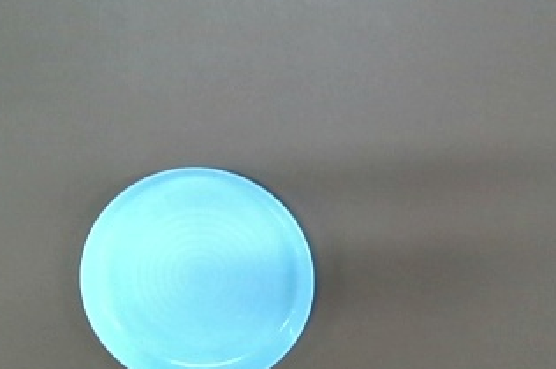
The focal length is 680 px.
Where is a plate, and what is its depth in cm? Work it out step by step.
Location: (196, 259)
Edge pixels: (80, 279), (314, 279)
Apparent span = 314 - 80 = 234 px
Physical span ≈ 18.8 cm
Distance from the camera = focal length * physical span / apparent span = 680 * 18.8 / 234 = 54.6 cm
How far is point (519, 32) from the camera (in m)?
0.534
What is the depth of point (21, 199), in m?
0.543
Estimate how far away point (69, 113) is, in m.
0.534
